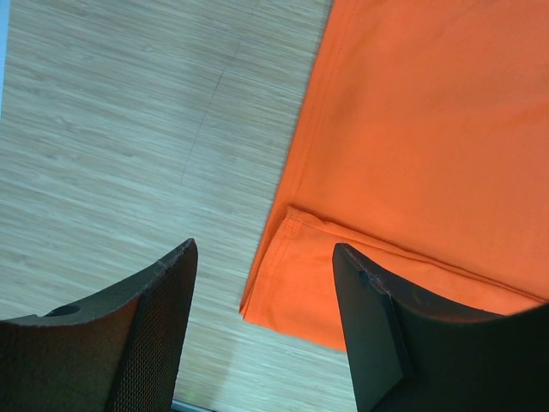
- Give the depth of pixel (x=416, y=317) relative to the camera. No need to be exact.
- Around 0.07m.
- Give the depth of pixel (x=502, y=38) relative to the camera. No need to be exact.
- Around 0.26m.
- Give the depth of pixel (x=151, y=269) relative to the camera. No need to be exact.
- Around 0.11m.
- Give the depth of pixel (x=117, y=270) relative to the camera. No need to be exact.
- Around 0.32m.
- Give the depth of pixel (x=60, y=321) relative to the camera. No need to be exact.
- Around 0.06m.
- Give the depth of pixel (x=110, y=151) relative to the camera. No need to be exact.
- Around 0.30m.
